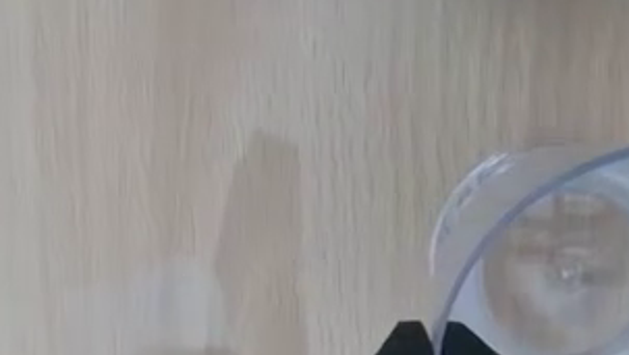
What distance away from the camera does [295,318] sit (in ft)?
0.612

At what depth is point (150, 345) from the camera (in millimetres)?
195

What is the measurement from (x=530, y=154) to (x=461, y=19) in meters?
0.038

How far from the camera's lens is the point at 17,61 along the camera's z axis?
7.61 inches

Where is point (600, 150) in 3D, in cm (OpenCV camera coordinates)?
(7.2, -0.7, 16.3)

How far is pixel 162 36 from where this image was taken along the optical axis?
18.5 cm

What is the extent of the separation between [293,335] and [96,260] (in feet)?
0.197

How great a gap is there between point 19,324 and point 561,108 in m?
0.164

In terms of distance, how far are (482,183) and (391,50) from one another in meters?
0.041

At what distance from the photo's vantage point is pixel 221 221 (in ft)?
0.615

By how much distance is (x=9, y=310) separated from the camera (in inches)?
7.91

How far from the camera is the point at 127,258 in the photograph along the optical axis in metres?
0.193

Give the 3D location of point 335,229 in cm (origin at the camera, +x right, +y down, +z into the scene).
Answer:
(0.6, 1.4, 18.2)

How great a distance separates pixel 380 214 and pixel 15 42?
0.110 m

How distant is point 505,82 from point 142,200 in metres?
0.103

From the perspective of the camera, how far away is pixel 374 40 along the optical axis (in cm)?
17.5

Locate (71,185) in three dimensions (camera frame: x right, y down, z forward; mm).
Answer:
(-67, 3, 194)

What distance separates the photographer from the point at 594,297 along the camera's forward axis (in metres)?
0.161
